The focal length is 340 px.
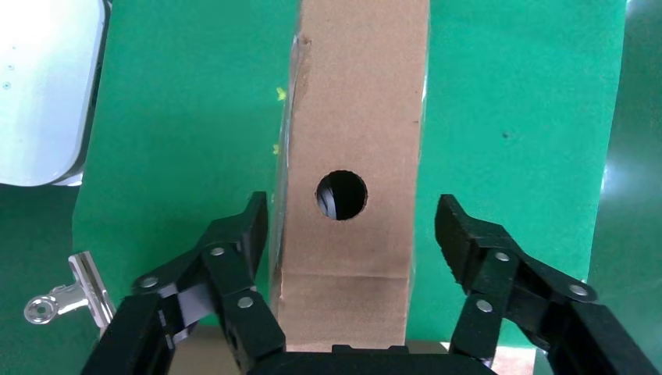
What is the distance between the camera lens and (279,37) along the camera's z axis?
0.409 metres

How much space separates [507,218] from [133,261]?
46.7cm

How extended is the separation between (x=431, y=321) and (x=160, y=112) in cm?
42.3

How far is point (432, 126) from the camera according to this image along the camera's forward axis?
1.411 ft

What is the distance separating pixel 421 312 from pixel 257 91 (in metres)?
0.344

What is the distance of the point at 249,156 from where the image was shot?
0.410 metres

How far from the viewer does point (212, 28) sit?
0.404m

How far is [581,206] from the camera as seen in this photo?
44.7 centimetres

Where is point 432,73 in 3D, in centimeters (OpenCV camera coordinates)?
(12.5, -14.9, 42.9)

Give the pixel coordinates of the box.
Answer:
[352, 118]

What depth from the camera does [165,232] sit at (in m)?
0.406

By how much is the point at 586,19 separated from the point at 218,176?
519mm

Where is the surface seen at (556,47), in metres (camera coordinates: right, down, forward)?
(0.293, -0.189, 0.443)

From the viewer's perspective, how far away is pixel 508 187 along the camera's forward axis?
1.445ft

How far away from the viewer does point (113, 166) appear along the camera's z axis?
40.2cm
